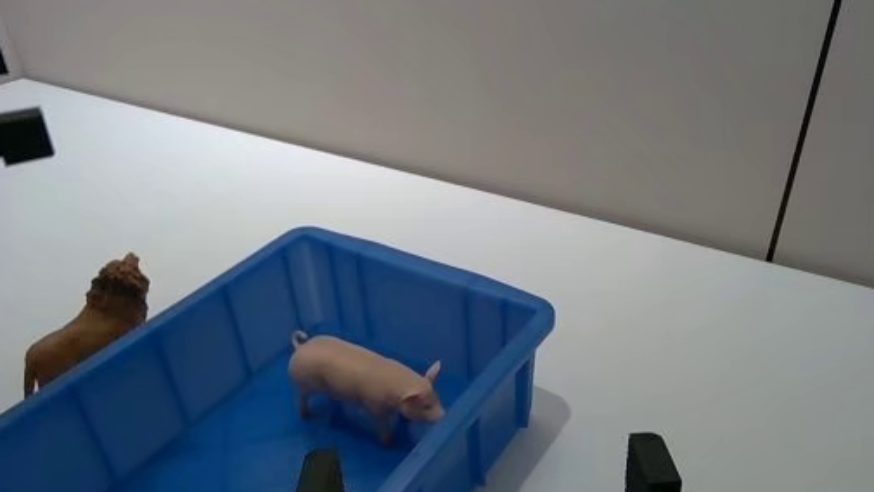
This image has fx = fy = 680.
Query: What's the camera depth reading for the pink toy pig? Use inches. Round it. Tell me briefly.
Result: It's about 14 inches away.
